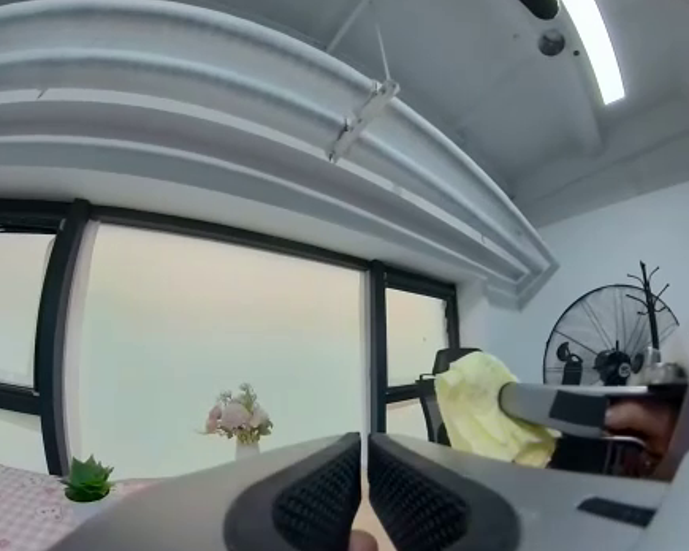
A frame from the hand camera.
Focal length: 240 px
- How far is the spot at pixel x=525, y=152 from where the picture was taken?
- 91.1 inches
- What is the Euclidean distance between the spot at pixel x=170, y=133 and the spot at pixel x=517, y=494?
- 53.0 inches
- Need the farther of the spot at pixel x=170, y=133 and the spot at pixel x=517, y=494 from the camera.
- the spot at pixel x=170, y=133
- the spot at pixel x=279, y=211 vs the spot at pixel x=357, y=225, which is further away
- the spot at pixel x=357, y=225
